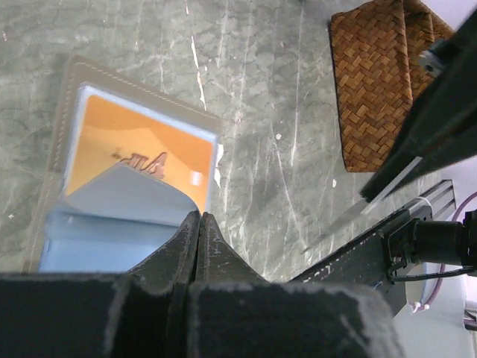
- Compute the distance between the fingertips and the card holder located at (124, 201).
A: 7 cm
B: 13 cm
- A: 7 cm
